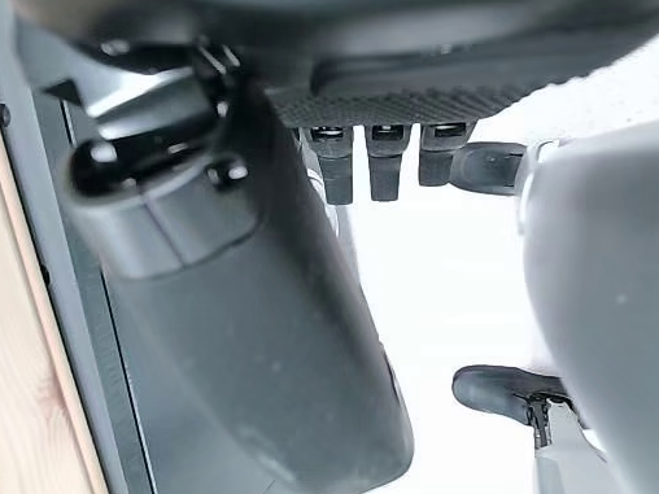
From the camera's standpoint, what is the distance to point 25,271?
0.26m

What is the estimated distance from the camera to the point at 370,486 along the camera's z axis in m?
0.09

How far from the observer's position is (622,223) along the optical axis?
0.11 metres

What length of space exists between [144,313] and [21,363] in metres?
0.26

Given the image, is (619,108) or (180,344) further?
(619,108)

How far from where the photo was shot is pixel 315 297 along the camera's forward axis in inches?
2.59

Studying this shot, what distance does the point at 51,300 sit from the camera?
0.868 ft

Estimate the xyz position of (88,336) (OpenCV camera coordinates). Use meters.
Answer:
(-0.161, 0.060, 0.268)

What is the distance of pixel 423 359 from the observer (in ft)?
2.00

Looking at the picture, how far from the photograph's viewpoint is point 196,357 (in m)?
0.07

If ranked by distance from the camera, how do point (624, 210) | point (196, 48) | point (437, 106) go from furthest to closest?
1. point (624, 210)
2. point (437, 106)
3. point (196, 48)

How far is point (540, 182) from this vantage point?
0.559ft

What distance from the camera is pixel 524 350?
1.787ft

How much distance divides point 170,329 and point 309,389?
27mm

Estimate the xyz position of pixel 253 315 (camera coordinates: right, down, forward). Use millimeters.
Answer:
(-12, 11, 63)

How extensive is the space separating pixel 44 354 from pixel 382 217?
0.44 meters

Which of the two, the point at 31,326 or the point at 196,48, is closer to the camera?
the point at 196,48

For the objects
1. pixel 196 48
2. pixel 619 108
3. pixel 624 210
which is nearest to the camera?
pixel 196 48

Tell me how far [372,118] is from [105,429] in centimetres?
29.3

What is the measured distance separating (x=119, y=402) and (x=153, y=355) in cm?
4.0

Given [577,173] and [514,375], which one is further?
[514,375]

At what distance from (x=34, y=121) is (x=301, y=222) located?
10.89 inches

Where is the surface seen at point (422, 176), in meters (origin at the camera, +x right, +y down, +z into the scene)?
(0.039, -0.029, 0.161)
